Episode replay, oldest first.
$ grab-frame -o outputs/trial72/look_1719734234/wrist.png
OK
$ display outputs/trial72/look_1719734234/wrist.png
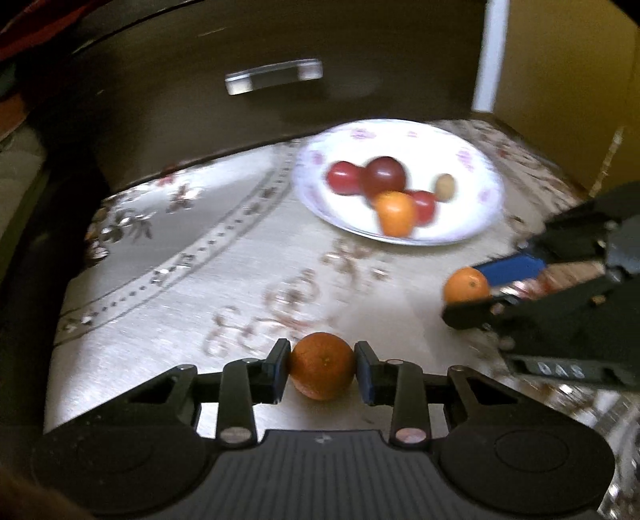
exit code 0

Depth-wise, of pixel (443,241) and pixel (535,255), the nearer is pixel (535,255).
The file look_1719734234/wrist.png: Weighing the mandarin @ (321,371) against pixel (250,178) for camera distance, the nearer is the mandarin @ (321,371).
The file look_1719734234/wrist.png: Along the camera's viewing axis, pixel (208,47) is 8.1 inches out.
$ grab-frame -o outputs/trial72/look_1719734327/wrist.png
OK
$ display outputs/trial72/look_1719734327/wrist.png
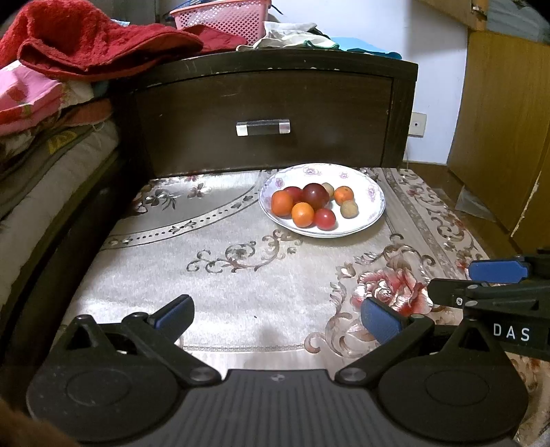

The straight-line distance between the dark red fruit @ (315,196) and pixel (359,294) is 5.7 inches.
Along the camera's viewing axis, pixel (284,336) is 9.3 inches out.
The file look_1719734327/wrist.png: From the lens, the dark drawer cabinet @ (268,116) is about 15.7 inches away.
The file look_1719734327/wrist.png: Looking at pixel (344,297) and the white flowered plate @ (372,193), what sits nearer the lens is pixel (344,297).
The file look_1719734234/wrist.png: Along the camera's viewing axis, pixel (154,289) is 8.5 inches out.
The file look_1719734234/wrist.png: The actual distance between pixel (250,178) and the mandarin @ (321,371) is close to 8.9 inches.
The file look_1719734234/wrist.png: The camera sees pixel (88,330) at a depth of 7.6 inches.
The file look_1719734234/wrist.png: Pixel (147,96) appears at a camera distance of 8.8 inches.
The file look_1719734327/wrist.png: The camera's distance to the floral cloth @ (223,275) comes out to 11.7 inches.
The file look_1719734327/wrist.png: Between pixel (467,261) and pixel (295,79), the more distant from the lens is pixel (295,79).
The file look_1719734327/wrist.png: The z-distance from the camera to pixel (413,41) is 22.1 inches.
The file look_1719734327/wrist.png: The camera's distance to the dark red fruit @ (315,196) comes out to 13.4 inches.
